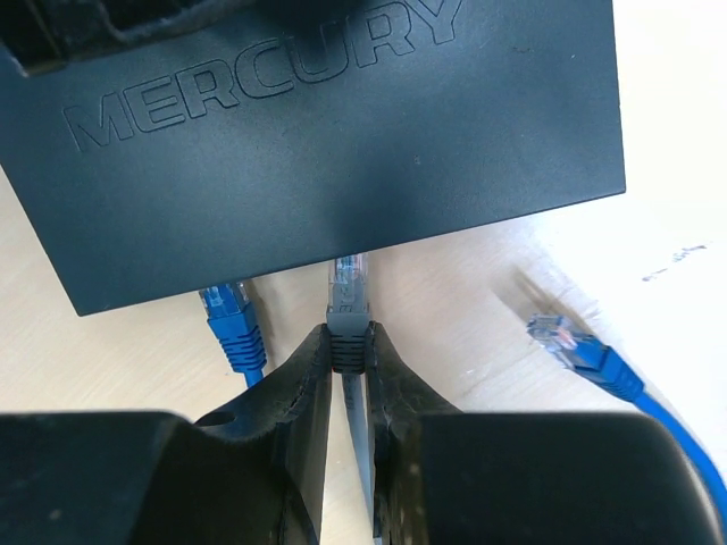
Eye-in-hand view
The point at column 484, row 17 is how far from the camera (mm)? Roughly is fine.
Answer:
approximately 99 mm
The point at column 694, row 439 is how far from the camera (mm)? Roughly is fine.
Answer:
approximately 160 mm
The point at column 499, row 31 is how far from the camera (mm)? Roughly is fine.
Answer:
approximately 99 mm
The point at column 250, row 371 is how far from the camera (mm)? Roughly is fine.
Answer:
approximately 153 mm
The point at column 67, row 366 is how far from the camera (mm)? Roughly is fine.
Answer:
approximately 169 mm
